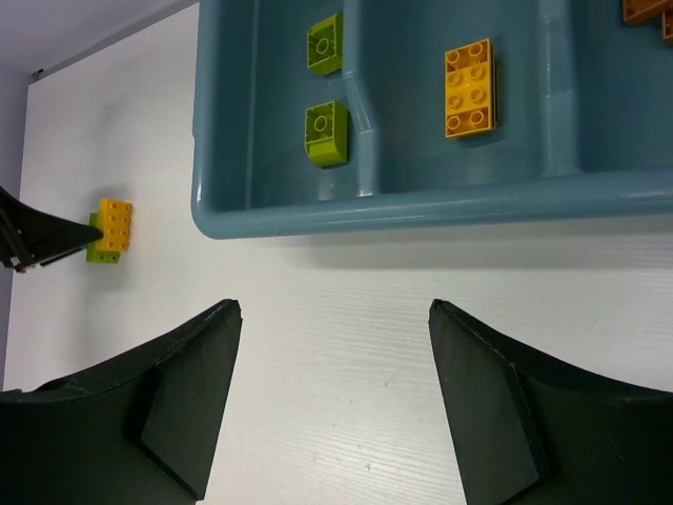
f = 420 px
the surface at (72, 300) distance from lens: 23.3 inches
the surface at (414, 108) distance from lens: 12.2 inches
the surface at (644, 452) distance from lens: 1.9 inches
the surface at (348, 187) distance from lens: 13.7 inches
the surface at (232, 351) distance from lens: 5.5 inches
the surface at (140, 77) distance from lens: 21.4 inches
